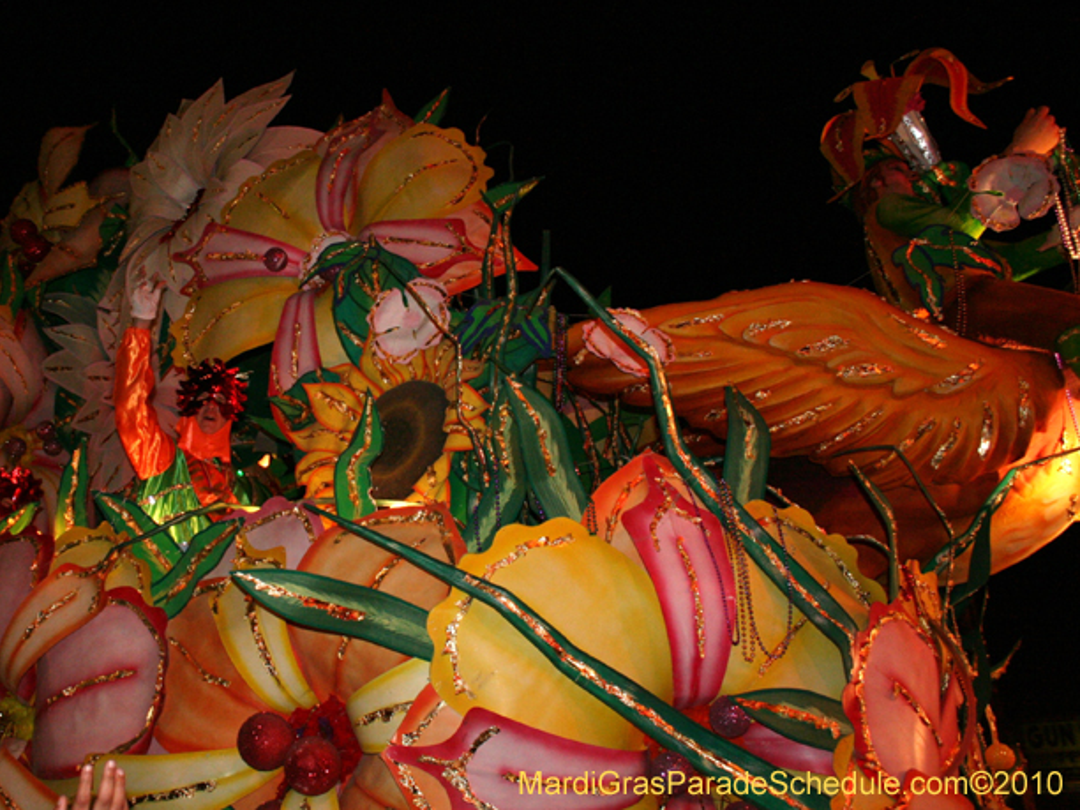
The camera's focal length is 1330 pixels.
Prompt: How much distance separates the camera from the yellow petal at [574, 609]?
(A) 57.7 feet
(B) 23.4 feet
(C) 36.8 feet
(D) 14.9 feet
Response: (D)

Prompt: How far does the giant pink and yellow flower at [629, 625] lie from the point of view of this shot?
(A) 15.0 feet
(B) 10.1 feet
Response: (A)

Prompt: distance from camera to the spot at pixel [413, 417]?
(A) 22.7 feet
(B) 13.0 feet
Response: (A)

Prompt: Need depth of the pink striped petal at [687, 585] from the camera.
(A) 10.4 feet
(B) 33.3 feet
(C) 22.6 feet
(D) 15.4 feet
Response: (D)

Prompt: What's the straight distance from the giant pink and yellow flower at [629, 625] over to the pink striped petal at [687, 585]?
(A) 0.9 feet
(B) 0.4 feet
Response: (A)

